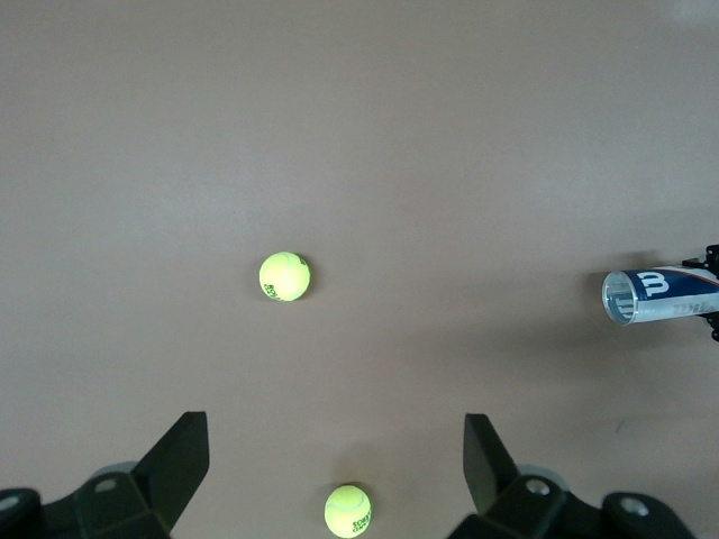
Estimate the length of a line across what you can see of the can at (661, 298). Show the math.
Physical size ≈ 6.9 cm
Opposite edges: (658, 267), (663, 318)
Apparent size = √((663 - 658)² + (318 - 267)²) = 51 px
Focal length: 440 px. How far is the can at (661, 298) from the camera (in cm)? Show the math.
Distance from the camera = focal length · physical size / apparent size = 440 · 6.9 / 51 = 59.5 cm
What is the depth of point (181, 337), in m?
0.644
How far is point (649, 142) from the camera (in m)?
0.613
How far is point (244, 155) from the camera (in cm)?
61.9
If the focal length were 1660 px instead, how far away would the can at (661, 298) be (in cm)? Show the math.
Distance from the camera = focal length · physical size / apparent size = 1660 · 6.9 / 51 = 224.6 cm
